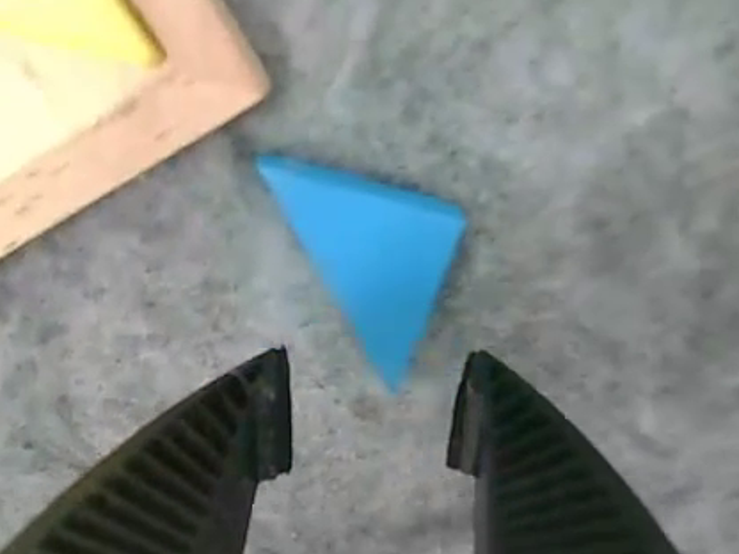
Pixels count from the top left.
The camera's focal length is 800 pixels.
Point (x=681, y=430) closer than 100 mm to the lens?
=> nope
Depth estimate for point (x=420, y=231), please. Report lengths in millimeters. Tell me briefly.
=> Somewhere near 134 mm.
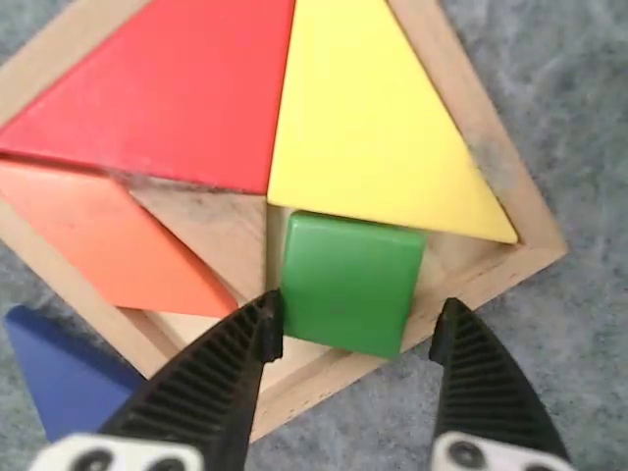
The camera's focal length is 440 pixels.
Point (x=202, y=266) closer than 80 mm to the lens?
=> nope
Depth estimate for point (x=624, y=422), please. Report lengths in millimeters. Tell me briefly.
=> Somewhere near 159 mm.
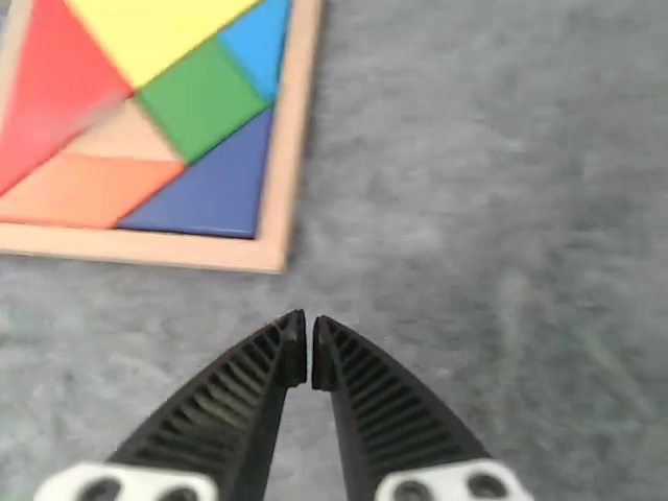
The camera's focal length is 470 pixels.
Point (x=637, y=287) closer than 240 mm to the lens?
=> yep
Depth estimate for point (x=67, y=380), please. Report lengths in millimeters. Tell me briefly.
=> Somewhere near 168 mm.
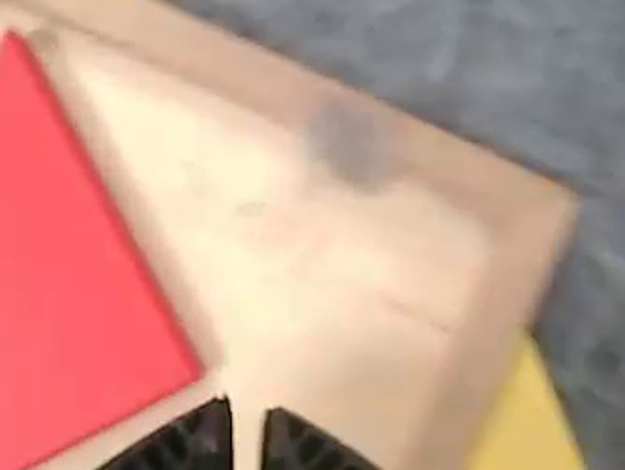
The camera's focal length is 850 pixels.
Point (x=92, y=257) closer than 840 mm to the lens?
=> yep
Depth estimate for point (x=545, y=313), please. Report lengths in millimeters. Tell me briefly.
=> Somewhere near 354 mm.
